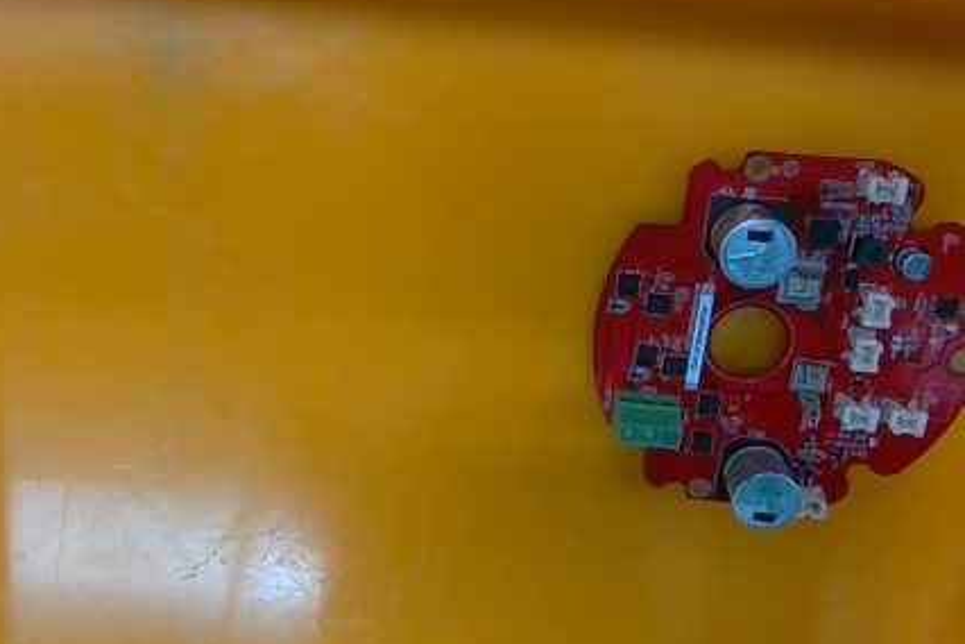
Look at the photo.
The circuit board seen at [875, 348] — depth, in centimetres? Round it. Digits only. 21
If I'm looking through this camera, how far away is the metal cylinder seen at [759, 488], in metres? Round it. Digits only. 0.22
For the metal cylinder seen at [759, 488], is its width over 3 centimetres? No
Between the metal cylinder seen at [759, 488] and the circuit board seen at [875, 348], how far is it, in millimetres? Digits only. 43
